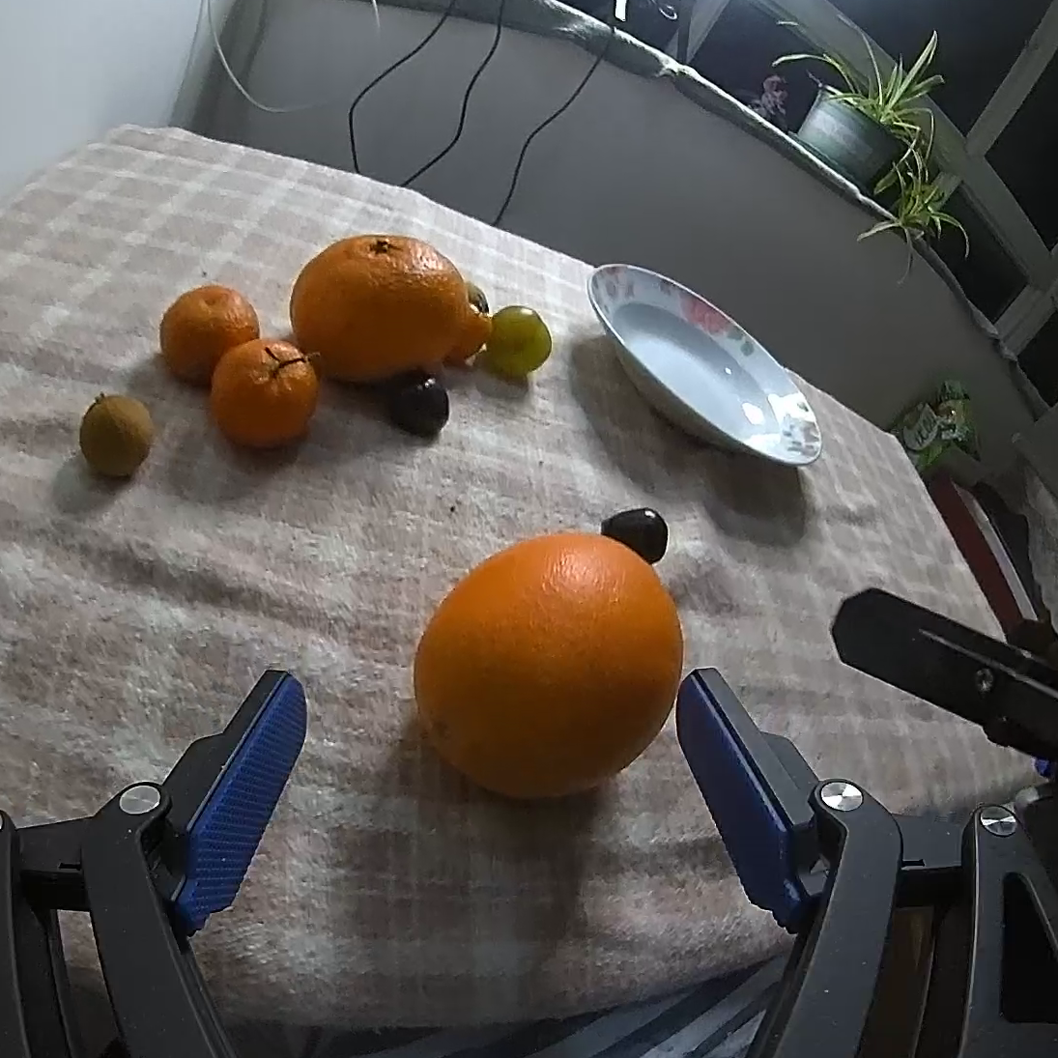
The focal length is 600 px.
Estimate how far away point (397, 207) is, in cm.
36.9
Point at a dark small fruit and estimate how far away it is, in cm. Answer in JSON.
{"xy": [642, 529], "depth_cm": 22.5}
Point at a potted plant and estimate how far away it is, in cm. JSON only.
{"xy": [862, 128], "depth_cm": 57.1}
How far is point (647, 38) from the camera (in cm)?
104.1
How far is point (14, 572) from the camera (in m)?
0.13
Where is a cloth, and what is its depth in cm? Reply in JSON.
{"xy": [62, 677], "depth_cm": 12.4}
